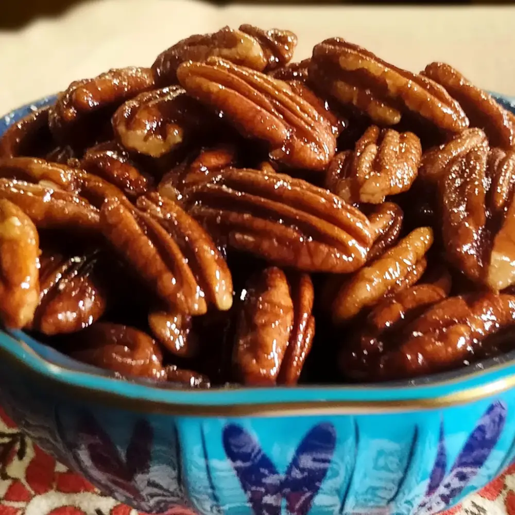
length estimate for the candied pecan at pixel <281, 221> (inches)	1.2
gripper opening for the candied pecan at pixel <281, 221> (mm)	14
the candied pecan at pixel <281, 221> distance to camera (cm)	16.0
